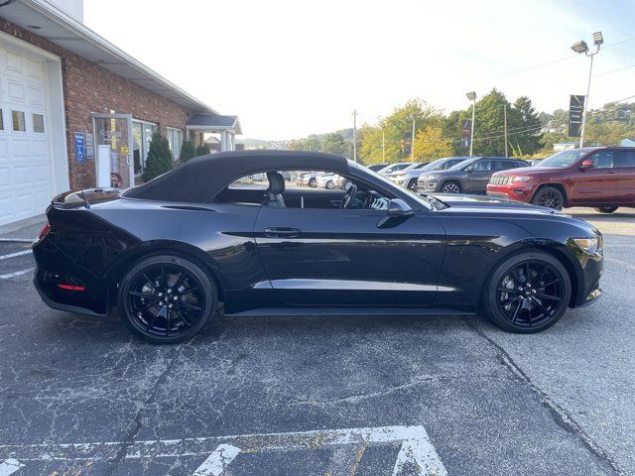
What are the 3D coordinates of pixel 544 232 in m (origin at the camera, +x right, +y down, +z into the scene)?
(1.86, -0.04, 3.76)

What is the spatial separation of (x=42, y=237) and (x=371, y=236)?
102 inches

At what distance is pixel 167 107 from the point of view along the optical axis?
19.8 m

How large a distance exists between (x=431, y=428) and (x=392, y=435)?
24 centimetres

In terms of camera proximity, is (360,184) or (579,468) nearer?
(579,468)

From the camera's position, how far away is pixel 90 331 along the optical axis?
3826mm

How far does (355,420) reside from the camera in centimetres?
258

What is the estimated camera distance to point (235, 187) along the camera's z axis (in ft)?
13.5

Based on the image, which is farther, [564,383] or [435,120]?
[435,120]

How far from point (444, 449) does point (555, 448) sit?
570 mm

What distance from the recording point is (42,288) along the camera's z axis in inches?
142

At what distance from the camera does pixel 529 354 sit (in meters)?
3.43

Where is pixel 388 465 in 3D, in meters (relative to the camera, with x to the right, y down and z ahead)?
(0.34, 1.10, 2.21)

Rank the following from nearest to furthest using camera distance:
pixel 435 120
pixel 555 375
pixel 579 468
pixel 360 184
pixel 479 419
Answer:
pixel 579 468
pixel 479 419
pixel 555 375
pixel 360 184
pixel 435 120

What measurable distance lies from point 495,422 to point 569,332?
1739 mm

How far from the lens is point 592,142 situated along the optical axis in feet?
259

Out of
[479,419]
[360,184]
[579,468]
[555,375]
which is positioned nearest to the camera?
[579,468]

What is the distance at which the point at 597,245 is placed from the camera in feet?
12.8

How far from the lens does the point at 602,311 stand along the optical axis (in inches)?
172

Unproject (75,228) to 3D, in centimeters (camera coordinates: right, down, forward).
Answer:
(-185, -7, 350)

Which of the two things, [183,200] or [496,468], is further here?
[183,200]

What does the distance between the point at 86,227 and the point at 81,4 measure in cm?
2115

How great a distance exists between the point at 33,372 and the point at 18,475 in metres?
1.16
